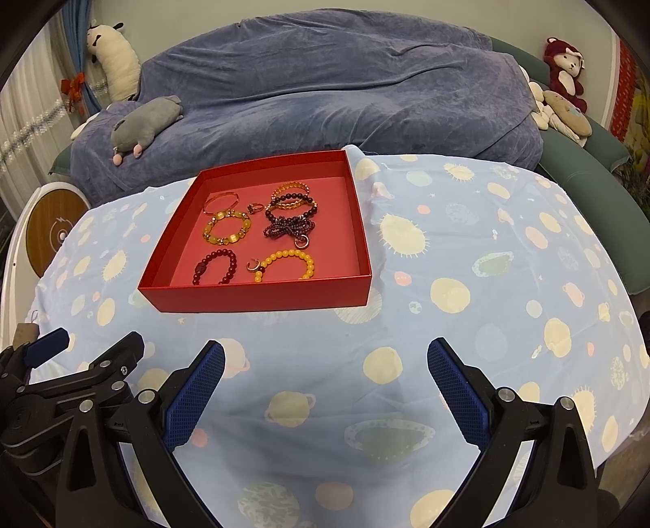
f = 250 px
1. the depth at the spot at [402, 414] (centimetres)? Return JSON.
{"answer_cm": 17.8}
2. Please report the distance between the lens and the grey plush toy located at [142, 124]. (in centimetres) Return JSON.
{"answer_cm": 72.4}
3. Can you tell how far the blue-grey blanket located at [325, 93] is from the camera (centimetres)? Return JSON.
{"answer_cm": 88.4}
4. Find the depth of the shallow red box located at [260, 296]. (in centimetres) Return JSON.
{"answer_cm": 22.2}
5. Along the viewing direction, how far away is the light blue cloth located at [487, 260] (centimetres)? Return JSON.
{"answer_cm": 26.8}
